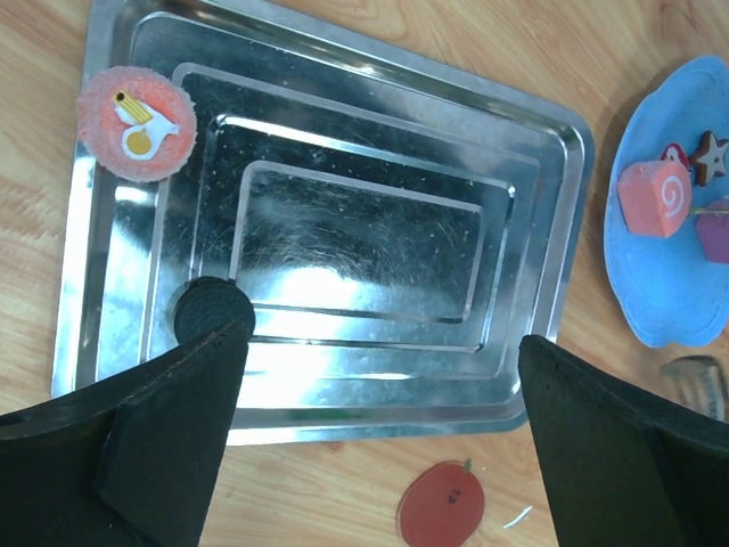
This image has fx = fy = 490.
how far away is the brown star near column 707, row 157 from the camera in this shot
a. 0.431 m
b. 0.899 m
a
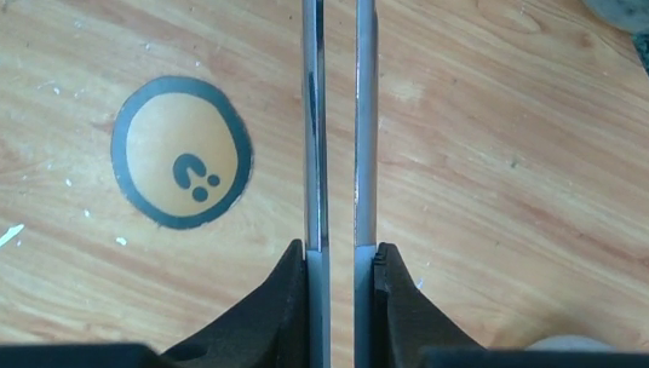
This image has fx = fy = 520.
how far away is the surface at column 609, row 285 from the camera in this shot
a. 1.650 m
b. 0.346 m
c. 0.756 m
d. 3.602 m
b
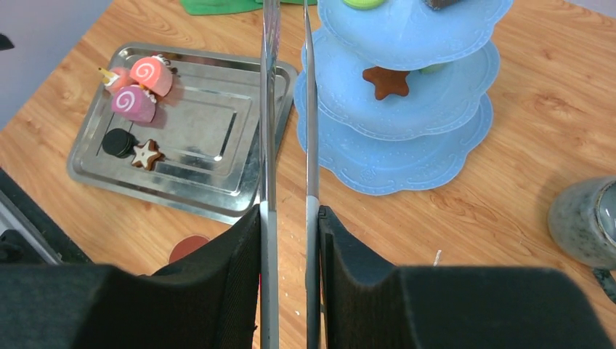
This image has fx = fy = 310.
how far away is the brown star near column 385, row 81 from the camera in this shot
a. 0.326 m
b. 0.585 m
a
